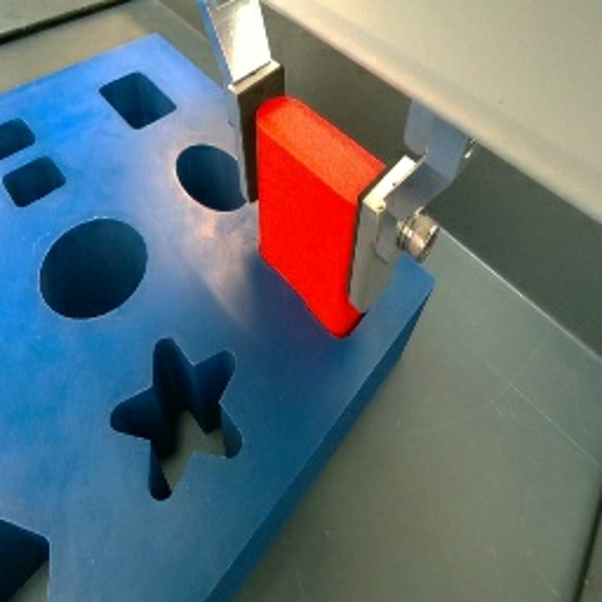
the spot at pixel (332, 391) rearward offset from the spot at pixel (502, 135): 7 cm
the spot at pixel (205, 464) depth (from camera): 12 cm
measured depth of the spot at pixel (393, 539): 17 cm
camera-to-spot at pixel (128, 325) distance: 14 cm
